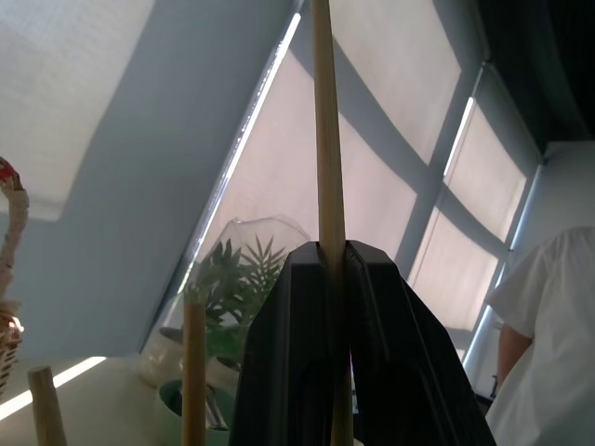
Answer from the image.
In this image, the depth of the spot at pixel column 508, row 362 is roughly 33 inches.
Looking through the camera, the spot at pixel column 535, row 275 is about 33 inches away.
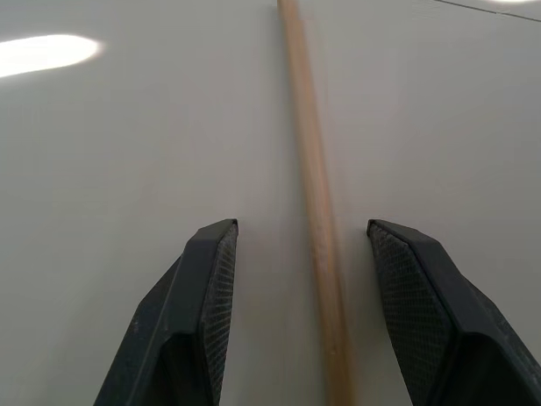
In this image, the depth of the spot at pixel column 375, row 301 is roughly 4 inches.
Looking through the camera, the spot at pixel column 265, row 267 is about 4 inches away.
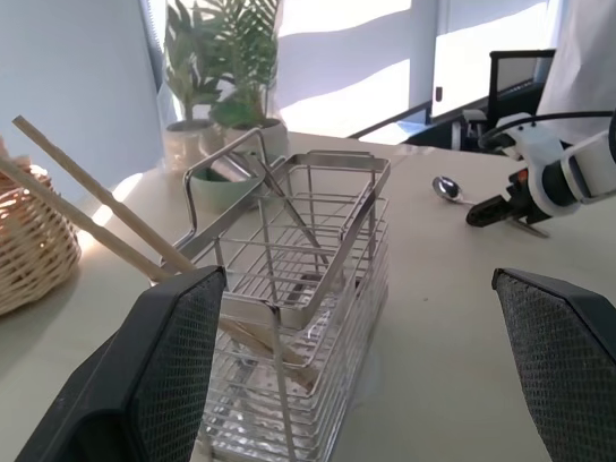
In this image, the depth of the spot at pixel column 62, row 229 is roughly 19 inches.
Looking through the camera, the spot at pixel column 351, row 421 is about 12 inches away.
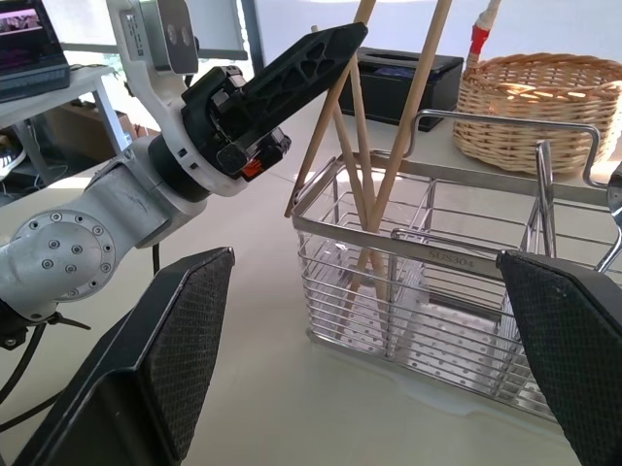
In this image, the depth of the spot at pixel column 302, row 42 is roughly 8 inches.
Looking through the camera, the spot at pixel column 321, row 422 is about 10 inches away.
